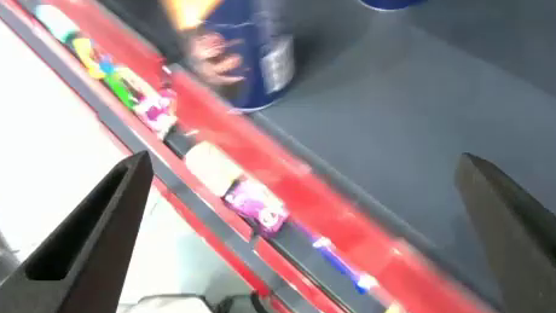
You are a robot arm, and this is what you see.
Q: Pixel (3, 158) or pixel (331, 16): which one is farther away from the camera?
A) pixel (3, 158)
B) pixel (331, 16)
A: A) pixel (3, 158)
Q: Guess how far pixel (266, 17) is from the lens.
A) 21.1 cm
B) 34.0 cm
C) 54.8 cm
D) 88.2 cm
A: A) 21.1 cm
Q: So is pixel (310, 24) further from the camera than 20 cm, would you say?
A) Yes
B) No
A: A) Yes
